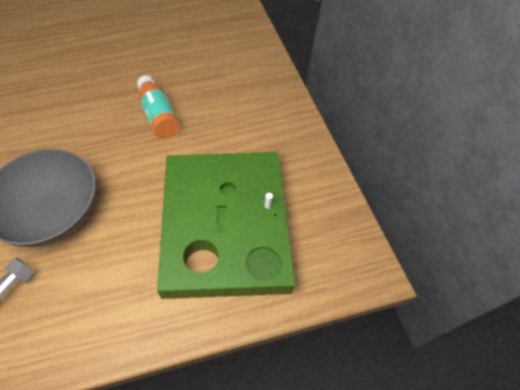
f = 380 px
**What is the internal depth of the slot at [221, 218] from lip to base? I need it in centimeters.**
0.6 cm

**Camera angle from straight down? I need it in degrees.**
32 deg

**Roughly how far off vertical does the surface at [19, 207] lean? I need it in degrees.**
54 deg

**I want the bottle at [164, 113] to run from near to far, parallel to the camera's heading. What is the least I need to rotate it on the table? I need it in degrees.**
31 deg

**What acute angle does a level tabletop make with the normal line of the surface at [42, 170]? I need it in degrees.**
35 deg

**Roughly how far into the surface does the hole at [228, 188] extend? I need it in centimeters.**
1.2 cm

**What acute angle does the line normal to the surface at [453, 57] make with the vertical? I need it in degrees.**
90 deg

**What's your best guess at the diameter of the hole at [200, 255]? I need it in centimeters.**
4.6 cm

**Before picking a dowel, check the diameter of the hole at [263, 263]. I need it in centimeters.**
4.5 cm

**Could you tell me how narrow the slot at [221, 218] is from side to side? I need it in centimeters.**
1.4 cm

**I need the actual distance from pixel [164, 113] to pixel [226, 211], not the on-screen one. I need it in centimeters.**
19.6 cm

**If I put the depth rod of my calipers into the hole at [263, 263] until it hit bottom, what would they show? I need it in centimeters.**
0.6 cm

